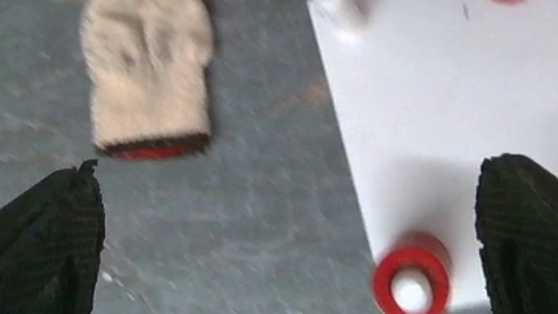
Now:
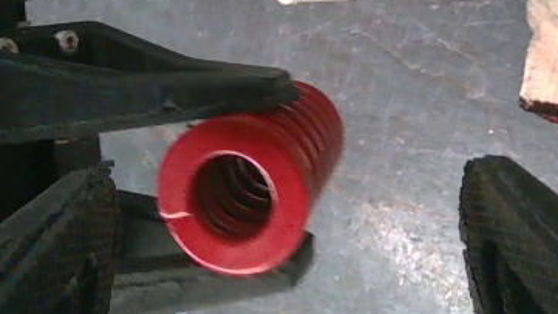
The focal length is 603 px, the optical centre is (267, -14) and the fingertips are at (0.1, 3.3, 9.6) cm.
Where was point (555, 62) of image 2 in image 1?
[115, 103]
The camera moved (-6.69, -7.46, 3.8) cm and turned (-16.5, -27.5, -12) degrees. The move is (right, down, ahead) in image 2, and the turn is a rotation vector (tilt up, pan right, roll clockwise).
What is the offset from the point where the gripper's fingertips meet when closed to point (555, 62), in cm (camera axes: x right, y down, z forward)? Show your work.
In image 1: (115, 103)
Lens distortion: small
Without the rotation = (115, 103) rotated by (16.5, 27.5, 12) degrees = (408, -77)
Parallax in x = 408 − 555 = -147 px
Pixels from centre = 408 − 267 = 141 px
Depth = (focal length × move right − pixels from centre × move ahead) ÷ parallax = (603 × (-6.69) − 141 × 3.8) ÷ (-147) = (-4034.07 − 535.8) ÷ (-147) = -4569.87 ÷ (-147) = 31.1 cm
Right of the camera ≈ 15.0 cm
Down from the camera ≈ 4.0 cm
Offset = (right, down, depth) − fingertips = (15.0, 4.0, 31.1) − (0.1, 3.3, 9.6) = (14.9, 0.7, 21.5) cm
Between the fingers? no
